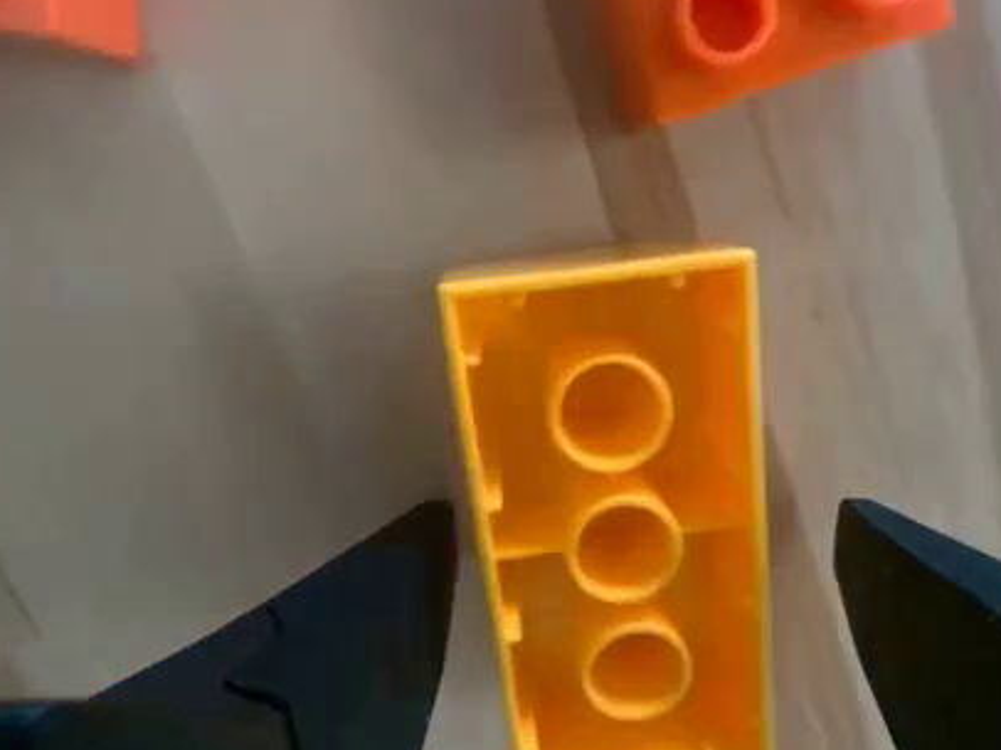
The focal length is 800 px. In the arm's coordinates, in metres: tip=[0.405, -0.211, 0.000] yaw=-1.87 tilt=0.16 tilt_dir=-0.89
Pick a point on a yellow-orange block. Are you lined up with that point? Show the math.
Yellow-orange block: pixel (612, 420)
Spot straight below the gripper: (655, 532)
Offset right in the image ≈ -0.009 m
Offset up in the image ≈ 0.021 m
Image right, in the arm's axes = (cos(yaw), sin(yaw)) = (cos(-1.87), sin(-1.87)) = (-0.295, -0.956)
Image up, in the arm's axes = (-sin(yaw), cos(yaw)) = (0.956, -0.295)
Move = offset right · image right + offset up · image up = -0.009 · (-0.295, -0.956) + 0.021 · (0.956, -0.295) = (0.023, 0.002) m
Goal = tip + move = (0.405, -0.211) + (0.023, 0.002) = (0.428, -0.209) m
Length of the move = √(0.023² + 0.002²) = 0.023 m
Lined up (within 0.02 m)? 0.023 ≥ 0.02, so no
